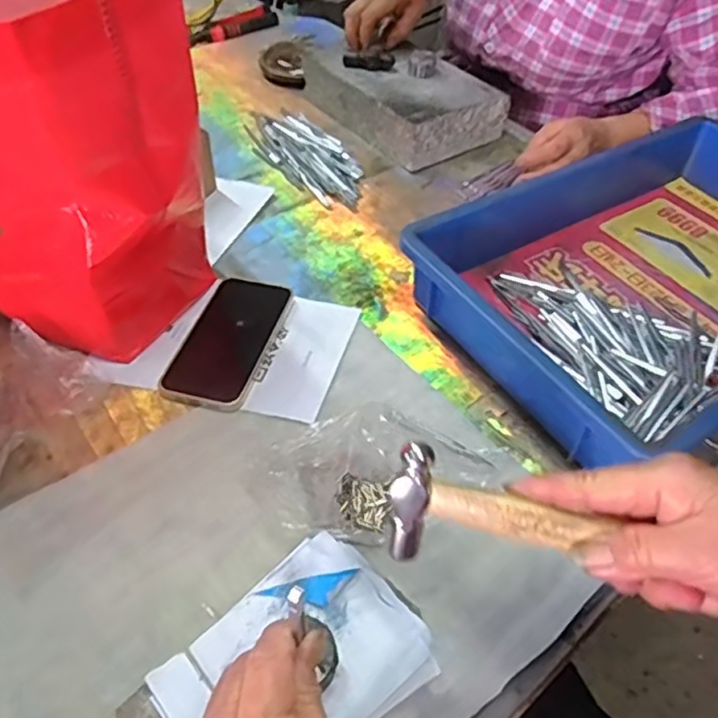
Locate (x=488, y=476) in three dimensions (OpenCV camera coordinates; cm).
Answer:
(9.7, 8.8, 47.5)

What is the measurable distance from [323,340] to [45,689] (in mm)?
327

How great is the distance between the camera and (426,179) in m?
0.755

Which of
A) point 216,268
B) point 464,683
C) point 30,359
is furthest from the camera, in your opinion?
point 216,268

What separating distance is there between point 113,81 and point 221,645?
34.7cm

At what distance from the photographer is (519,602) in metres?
0.420

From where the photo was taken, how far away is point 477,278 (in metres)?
0.614

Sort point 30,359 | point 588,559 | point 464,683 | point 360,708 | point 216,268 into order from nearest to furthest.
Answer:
point 588,559, point 360,708, point 464,683, point 30,359, point 216,268

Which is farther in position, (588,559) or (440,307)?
(440,307)

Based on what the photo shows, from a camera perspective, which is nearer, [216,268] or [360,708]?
[360,708]

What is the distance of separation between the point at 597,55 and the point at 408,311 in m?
0.422

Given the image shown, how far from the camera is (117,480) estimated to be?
0.466 meters

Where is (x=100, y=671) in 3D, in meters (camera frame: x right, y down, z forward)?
(-0.156, 0.189, 0.387)

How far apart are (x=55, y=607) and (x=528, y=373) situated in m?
0.364

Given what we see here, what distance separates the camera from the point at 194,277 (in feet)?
1.949

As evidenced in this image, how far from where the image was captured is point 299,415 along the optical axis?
0.513 metres

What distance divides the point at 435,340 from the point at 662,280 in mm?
244

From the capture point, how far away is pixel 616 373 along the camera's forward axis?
515 millimetres

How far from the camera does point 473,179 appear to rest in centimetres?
75.5

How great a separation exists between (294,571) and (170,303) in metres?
0.284

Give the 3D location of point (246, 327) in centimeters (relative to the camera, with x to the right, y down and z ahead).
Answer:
(-10.1, -2.9, 57.7)

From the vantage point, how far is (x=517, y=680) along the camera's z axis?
390 millimetres

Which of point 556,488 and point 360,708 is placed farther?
point 360,708
